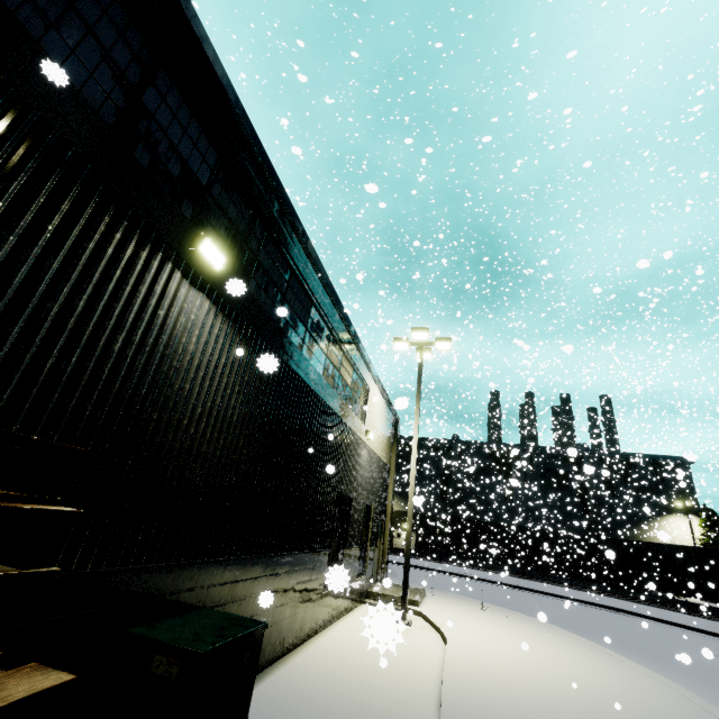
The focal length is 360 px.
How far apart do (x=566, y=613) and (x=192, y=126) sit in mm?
24404

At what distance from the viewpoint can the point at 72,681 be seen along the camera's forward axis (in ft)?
3.52

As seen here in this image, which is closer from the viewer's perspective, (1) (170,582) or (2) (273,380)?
(1) (170,582)

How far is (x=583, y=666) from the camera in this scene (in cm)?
885

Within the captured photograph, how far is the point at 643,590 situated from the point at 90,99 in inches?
1753

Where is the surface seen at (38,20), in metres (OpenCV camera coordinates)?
(-2.74, -2.90, 3.08)

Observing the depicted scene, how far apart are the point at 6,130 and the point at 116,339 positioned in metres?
1.81

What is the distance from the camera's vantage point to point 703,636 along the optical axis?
1752 cm

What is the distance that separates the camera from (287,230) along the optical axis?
23.4ft

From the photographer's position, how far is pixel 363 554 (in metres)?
13.8

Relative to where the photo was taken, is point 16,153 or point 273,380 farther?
point 273,380

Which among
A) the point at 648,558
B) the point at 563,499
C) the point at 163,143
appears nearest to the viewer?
the point at 163,143

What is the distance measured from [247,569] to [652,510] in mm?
57139

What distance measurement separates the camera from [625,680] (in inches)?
326

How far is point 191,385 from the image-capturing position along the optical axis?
468 centimetres

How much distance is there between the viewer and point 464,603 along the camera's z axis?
1519 centimetres

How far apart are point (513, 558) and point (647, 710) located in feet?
153

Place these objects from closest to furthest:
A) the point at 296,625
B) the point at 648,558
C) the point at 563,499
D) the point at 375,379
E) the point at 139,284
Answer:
the point at 139,284, the point at 296,625, the point at 375,379, the point at 648,558, the point at 563,499

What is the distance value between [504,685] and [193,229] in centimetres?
948

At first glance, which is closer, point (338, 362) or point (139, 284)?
point (139, 284)

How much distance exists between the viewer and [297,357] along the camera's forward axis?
7.66 m

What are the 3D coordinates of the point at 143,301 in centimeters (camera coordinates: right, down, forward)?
(-238, -64, 396)

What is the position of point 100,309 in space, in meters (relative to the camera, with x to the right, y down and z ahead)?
(-2.51, -0.49, 3.49)
